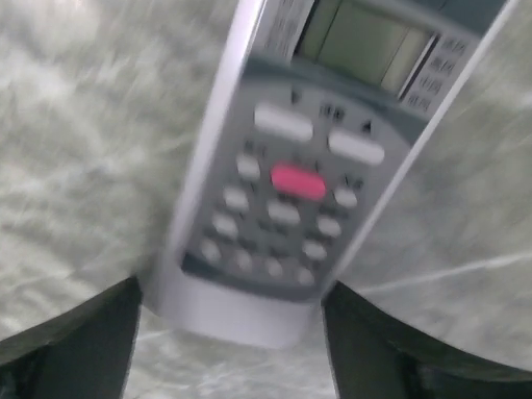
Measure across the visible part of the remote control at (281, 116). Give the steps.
True size ≈ 5.2 cm
Endpoints: (217, 75), (395, 188)
Apparent size = √((395 - 217)² + (188 - 75)²) = 211 px
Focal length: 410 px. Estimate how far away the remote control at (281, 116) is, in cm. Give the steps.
Depth = focal length · true size / apparent size = 410 · 5.2 / 211 = 10.1 cm
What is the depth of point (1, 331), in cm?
16.6
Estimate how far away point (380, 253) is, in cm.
14.1
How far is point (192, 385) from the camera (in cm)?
18.9
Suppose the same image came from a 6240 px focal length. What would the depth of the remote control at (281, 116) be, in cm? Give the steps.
Depth = focal length · true size / apparent size = 6240 · 5.2 / 211 = 153.8 cm
